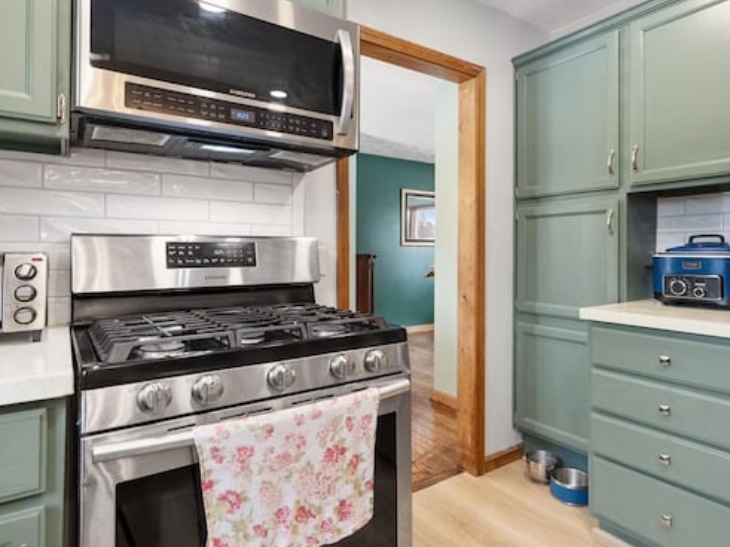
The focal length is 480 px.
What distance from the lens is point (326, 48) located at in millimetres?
1504

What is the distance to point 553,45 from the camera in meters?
2.28

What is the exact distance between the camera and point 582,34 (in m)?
2.14

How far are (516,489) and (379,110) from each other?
3.22m

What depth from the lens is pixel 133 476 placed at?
102 centimetres

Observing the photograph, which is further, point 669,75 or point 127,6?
point 669,75

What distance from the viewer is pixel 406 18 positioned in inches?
83.6

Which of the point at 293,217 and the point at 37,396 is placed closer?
the point at 37,396

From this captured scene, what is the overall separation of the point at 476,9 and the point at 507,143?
27.3 inches

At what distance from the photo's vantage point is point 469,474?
2.45 meters

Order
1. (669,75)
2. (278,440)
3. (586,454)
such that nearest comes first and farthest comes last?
(278,440) < (669,75) < (586,454)

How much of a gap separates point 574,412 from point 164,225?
6.41ft

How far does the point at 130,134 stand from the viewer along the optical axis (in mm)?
1369

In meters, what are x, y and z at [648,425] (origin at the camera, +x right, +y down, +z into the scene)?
(1.02, 0.54, 1.66)

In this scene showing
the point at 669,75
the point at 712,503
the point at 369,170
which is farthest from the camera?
the point at 369,170

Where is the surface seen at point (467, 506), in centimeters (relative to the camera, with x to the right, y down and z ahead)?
(46, 104, 215)

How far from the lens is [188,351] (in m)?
1.09

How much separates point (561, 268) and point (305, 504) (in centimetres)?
169

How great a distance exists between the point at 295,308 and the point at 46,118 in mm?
870

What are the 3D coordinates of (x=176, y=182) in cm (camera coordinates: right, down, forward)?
(-64, -31, 166)

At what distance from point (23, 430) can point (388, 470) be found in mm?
876

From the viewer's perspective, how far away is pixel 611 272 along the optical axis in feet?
6.80

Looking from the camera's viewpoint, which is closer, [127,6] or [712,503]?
[127,6]
